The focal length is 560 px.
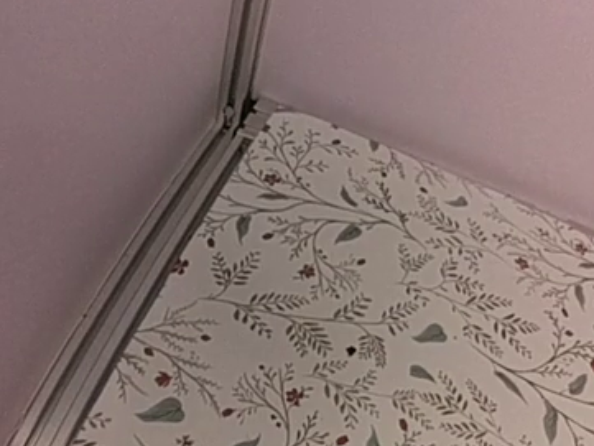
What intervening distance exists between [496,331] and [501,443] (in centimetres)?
10.6

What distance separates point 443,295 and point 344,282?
0.091 metres

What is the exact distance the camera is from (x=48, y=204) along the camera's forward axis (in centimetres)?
33.4

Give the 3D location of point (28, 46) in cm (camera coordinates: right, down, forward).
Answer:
(-13.5, -8.9, 25.2)

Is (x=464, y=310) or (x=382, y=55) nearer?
(x=464, y=310)

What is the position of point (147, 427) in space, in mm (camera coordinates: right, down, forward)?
(-105, 140, 363)

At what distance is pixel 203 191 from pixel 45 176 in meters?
0.209

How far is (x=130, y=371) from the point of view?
38.7 cm

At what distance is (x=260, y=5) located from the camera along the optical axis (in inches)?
21.14

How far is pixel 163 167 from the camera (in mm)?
509

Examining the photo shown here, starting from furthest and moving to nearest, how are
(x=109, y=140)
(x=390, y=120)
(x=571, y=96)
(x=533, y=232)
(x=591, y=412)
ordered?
(x=390, y=120), (x=533, y=232), (x=571, y=96), (x=591, y=412), (x=109, y=140)

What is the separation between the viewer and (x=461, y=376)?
1.426 feet

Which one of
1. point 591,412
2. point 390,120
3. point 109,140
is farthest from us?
point 390,120

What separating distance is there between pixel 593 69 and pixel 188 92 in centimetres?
38.9

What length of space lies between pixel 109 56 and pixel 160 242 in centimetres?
18.1

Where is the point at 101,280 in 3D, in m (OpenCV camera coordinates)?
(-0.158, 0.045, 0.434)

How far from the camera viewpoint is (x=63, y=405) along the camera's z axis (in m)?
0.361

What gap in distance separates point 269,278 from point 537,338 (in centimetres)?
25.0

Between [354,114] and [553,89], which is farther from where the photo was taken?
[354,114]

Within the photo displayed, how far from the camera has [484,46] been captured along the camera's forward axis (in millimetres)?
505

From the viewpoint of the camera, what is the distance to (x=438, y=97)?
0.562 m

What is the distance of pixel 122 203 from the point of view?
447 millimetres

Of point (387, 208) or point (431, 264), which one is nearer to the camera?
point (431, 264)
